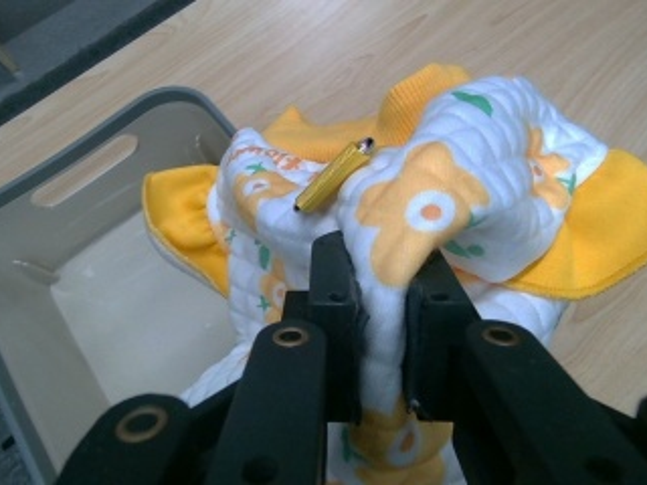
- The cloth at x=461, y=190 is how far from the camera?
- 0.093 metres, roughly.
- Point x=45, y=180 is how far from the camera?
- 0.291 metres, roughly.
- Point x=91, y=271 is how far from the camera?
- 0.346 metres, roughly.
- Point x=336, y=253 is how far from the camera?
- 0.095 metres, roughly.
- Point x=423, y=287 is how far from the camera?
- 0.081 metres, roughly.
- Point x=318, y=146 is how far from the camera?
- 0.175 metres, roughly.
